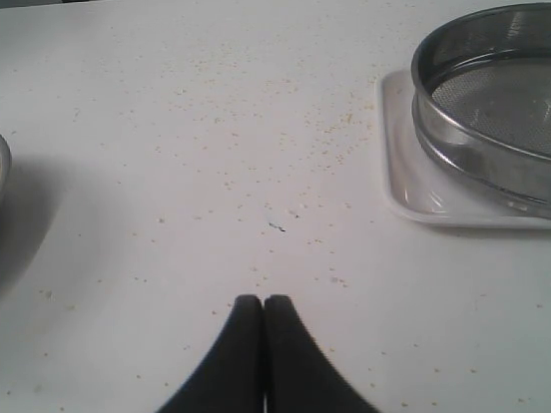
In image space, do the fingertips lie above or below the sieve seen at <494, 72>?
Below.

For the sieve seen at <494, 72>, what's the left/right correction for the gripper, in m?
Right: 0.196 m.

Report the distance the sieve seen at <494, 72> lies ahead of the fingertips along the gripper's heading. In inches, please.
12.6 in.

